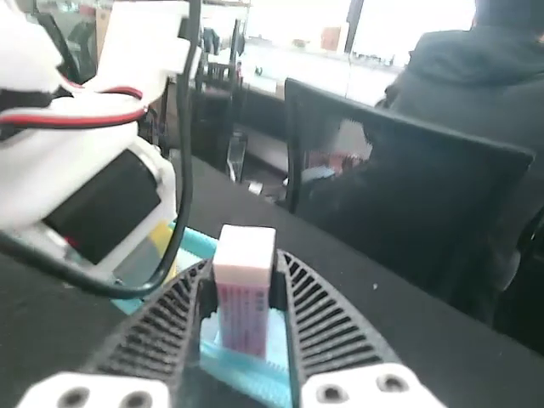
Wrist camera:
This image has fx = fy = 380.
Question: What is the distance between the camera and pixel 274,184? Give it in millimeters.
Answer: 2161

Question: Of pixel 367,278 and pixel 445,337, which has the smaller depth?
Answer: pixel 445,337

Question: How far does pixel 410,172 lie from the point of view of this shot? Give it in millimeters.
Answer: 651

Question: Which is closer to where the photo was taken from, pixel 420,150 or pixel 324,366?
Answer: pixel 324,366

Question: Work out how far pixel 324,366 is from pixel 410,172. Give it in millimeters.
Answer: 618

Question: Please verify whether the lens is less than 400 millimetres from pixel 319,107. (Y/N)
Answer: N

